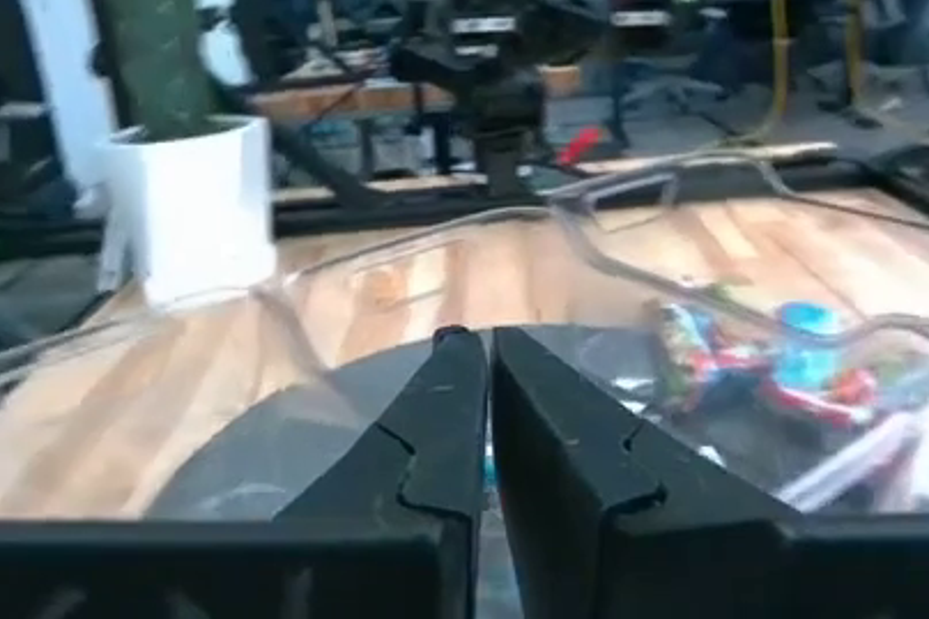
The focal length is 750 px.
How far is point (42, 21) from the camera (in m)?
3.348
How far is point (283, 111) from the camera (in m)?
1.794
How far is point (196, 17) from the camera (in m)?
0.610
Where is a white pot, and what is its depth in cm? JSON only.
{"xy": [189, 189], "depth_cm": 60.3}
